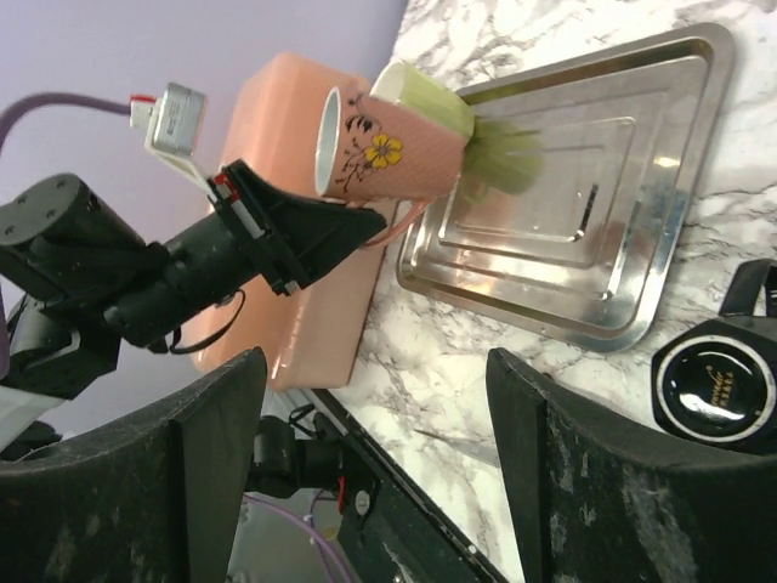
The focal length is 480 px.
Query: Give me the side offset to the pink flowered ceramic mug seen at 389,152, measured from the fingertips.
Result: 0.5 cm right.
Query: With 50 cm more along my pointing direction, would I still be short of the pink flowered ceramic mug seen at 389,152? Yes or no?
Result: No.
